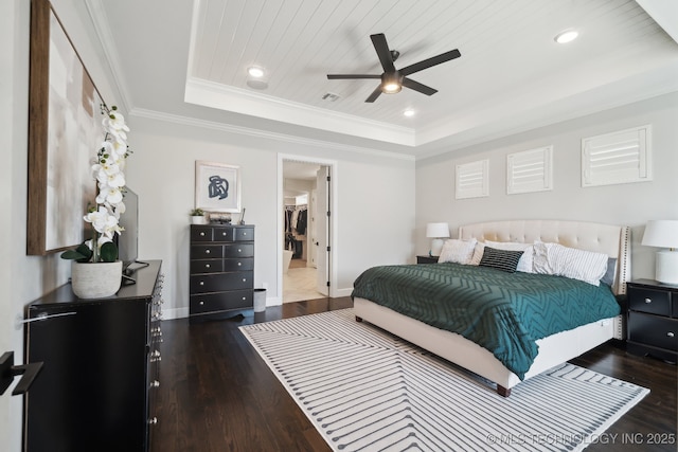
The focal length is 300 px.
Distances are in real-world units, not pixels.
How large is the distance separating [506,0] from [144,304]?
308cm

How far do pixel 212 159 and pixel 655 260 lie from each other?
5152mm

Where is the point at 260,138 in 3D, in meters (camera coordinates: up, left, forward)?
(1.30, 1.16, 4.41)

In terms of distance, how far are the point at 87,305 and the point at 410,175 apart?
17.6 ft

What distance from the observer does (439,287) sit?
8.63 ft

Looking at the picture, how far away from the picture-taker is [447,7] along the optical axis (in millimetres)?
2305

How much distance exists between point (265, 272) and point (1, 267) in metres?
3.54

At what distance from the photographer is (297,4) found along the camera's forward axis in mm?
2260

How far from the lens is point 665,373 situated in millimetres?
2432

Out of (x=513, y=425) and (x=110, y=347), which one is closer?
(x=110, y=347)

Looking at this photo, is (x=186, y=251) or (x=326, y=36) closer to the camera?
(x=326, y=36)

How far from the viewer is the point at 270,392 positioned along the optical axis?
2.16 m

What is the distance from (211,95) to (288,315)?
2901 mm

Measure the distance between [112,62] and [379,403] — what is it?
335 centimetres

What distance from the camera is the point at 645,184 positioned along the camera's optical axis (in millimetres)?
3074

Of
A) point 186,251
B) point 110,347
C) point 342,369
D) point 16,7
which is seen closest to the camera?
point 16,7

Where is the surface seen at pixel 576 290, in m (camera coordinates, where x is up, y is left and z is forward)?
(-0.57, -2.11, 2.65)

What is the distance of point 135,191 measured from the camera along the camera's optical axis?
360 cm

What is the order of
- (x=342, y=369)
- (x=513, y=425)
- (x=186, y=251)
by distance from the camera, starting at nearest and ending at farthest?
(x=513, y=425), (x=342, y=369), (x=186, y=251)

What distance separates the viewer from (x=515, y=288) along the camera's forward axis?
2.45m

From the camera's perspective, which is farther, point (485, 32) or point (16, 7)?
point (485, 32)

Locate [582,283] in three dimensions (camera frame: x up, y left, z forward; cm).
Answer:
(-55, -233, 286)

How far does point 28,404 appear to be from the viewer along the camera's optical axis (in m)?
1.18
